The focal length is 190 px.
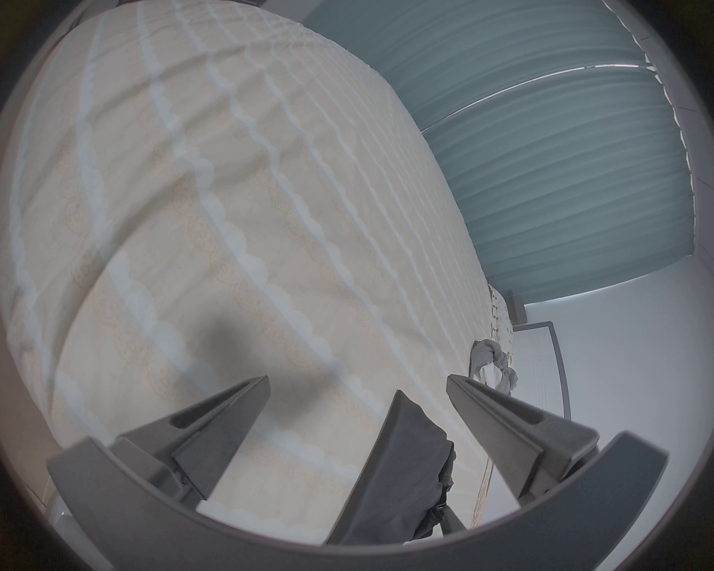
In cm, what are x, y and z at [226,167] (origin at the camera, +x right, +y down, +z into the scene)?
(-10.7, -9.8, 12.5)

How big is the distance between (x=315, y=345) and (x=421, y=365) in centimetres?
19.9

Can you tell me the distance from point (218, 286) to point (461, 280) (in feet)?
2.182

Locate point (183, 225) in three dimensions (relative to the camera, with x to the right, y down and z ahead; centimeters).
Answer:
(-11.6, -4.1, 9.9)

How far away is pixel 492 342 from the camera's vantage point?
0.546 meters

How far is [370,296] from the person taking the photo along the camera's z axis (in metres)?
0.226

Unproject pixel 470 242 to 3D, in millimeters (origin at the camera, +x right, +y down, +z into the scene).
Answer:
(676, -256, 1035)

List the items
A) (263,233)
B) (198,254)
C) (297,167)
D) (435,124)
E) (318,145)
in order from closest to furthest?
(198,254), (263,233), (297,167), (318,145), (435,124)

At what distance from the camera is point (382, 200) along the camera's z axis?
0.305 meters

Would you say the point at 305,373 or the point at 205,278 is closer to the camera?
the point at 205,278

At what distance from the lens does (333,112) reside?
10.27 inches

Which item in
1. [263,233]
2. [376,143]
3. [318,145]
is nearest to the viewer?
[263,233]

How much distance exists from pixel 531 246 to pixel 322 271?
1.776 m

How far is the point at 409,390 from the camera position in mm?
247

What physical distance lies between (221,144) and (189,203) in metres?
0.068

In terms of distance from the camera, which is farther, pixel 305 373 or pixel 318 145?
pixel 318 145

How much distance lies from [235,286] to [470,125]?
1.650 meters

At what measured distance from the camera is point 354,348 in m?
0.192

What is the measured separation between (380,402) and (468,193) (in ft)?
5.167

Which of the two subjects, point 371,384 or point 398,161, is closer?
point 371,384

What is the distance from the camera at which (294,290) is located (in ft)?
0.515

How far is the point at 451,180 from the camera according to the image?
1.264 metres

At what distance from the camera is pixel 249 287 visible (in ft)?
0.425
